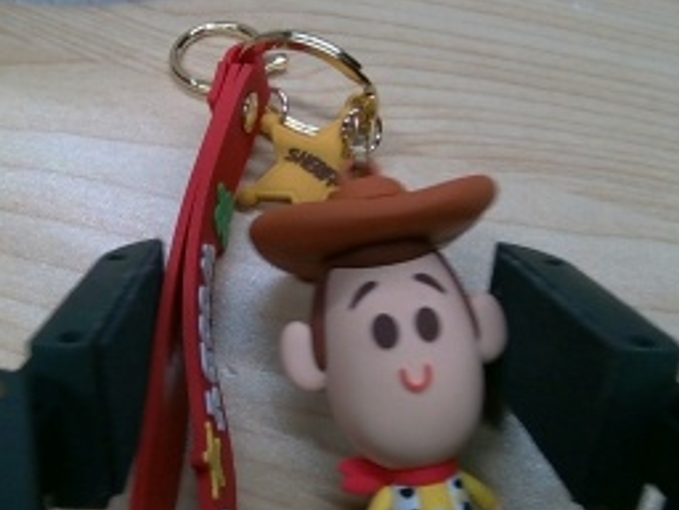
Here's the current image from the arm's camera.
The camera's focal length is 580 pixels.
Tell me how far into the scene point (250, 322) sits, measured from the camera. 11 cm
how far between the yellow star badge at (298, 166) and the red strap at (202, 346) 5 cm
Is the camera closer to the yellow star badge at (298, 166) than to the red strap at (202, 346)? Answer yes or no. no
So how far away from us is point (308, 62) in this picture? 14 cm
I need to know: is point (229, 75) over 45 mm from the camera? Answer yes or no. yes
